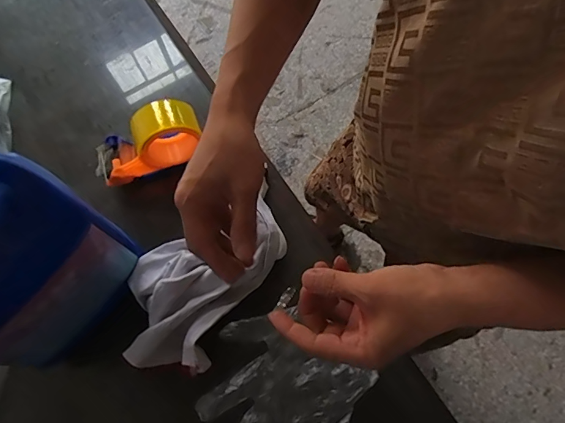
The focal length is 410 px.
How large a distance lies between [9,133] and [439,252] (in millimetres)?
650

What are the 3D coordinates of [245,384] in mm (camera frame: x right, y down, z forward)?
(-45, 212, 503)

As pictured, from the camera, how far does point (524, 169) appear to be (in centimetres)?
24.3

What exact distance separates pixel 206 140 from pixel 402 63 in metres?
0.163

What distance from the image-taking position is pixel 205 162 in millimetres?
331

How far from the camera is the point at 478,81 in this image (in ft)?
0.821

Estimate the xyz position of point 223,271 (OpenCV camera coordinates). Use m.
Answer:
(-0.052, 0.053, 0.359)

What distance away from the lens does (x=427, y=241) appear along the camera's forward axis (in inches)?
17.03

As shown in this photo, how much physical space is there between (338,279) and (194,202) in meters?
0.129

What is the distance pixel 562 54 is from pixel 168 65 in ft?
2.068

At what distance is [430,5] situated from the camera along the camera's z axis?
25.6cm

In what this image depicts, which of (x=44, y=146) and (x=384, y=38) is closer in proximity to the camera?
(x=384, y=38)

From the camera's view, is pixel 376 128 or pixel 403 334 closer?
pixel 403 334

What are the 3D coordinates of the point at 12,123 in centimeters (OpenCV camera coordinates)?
(-42.7, -13.9, 65.1)

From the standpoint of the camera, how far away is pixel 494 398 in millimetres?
1192

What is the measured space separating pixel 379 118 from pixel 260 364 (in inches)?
13.22

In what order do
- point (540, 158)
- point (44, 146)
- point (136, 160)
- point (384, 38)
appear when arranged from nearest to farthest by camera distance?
1. point (540, 158)
2. point (384, 38)
3. point (136, 160)
4. point (44, 146)

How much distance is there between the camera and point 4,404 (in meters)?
0.514

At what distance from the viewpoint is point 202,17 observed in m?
1.780

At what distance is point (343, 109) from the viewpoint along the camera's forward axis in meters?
1.554

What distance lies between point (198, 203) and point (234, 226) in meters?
0.035

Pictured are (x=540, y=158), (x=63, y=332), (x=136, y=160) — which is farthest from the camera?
(x=136, y=160)

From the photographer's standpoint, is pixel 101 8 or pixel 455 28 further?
pixel 101 8
